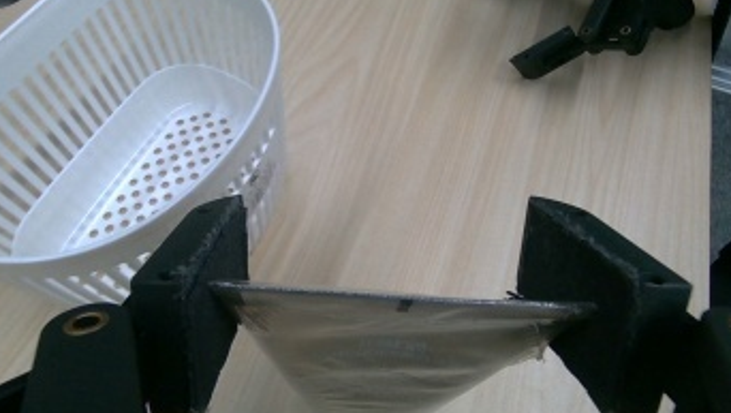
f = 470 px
Query: How far is the spot at <306, 118> from me, looking through this camera?
Result: About 29.6 centimetres
Query: What's the camera's distance to the spot at <409, 245>?
Result: About 25.9 centimetres
Query: Would you say the spot at <172, 26> or the spot at <379, 60> is farther from the camera?
Result: The spot at <379, 60>
Query: From this vantage point, how far off is the spot at <379, 210>?
Result: About 26.8 centimetres
Query: what depth is the spot at <595, 46> at
Result: About 28.5 centimetres
